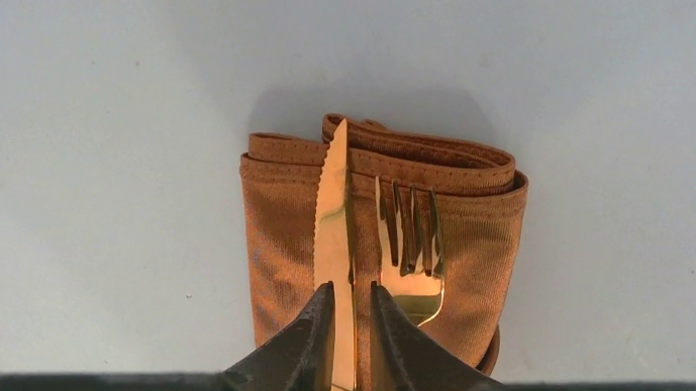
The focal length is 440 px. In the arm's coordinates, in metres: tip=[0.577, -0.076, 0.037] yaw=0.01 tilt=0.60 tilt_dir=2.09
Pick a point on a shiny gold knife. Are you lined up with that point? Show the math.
Shiny gold knife: pixel (332, 226)
Going straight down, the gripper lands at: (351, 292)
Offset right in the picture ~ -0.006 m
Offset up in the picture ~ 0.023 m
Picture right, in the arm's axes = (cos(yaw), sin(yaw)) = (cos(0.01), sin(0.01)) = (1.000, 0.010)
Picture up, in the arm's axes = (-sin(yaw), cos(yaw)) = (-0.010, 1.000)
Move = offset right * picture right + offset up * picture up = -0.006 * (1.000, 0.010) + 0.023 * (-0.010, 1.000) = (-0.006, 0.023) m
Goal = tip + move = (0.577, -0.076) + (-0.006, 0.023) = (0.571, -0.053) m
Length of the move = sqrt((-0.006)**2 + 0.023**2) = 0.024 m
Lined up (within 0.02 m)? 0.024 >= 0.02, so no
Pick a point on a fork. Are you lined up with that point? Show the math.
Fork: pixel (410, 272)
Going straight down, the gripper lands at: (351, 292)
Offset right in the picture ~ 0.021 m
Offset up in the picture ~ 0.012 m
Picture right, in the arm's axes = (cos(yaw), sin(yaw)) = (cos(0.01), sin(0.01)) = (1.000, 0.010)
Picture up, in the arm's axes = (-sin(yaw), cos(yaw)) = (-0.010, 1.000)
Move = offset right * picture right + offset up * picture up = 0.021 * (1.000, 0.010) + 0.012 * (-0.010, 1.000) = (0.021, 0.012) m
Goal = tip + move = (0.577, -0.076) + (0.021, 0.012) = (0.598, -0.064) m
Length of the move = sqrt(0.021**2 + 0.012**2) = 0.024 m
Lined up (within 0.02 m)? 0.024 >= 0.02, so no
